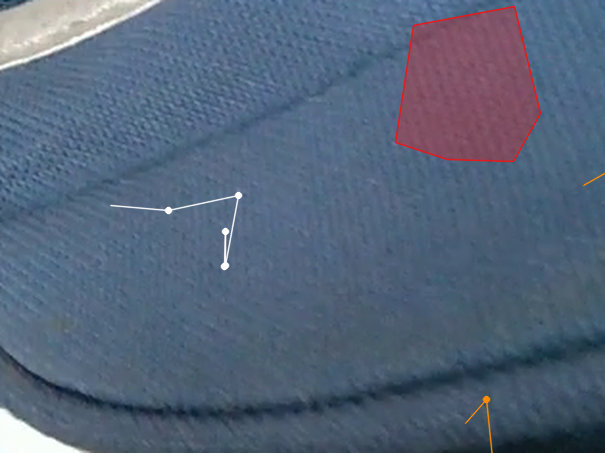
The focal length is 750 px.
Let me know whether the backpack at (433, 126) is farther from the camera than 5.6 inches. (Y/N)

N

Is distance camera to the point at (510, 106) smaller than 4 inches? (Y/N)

Y

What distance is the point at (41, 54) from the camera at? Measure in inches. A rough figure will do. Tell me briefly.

Maybe 4 inches.

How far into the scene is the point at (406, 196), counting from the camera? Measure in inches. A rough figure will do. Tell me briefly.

It's about 3 inches away.

